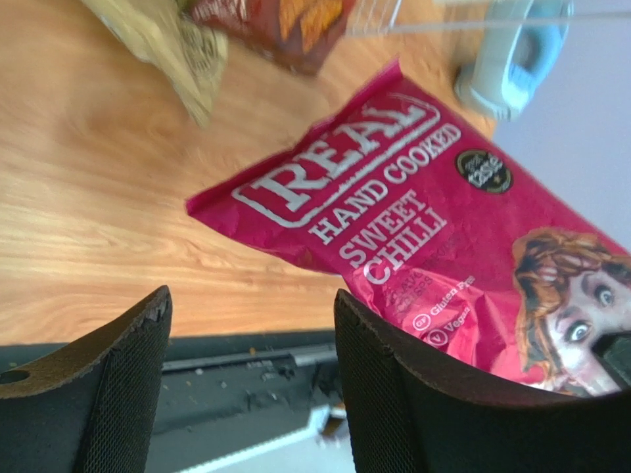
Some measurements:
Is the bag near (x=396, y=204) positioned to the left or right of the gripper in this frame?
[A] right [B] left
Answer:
A
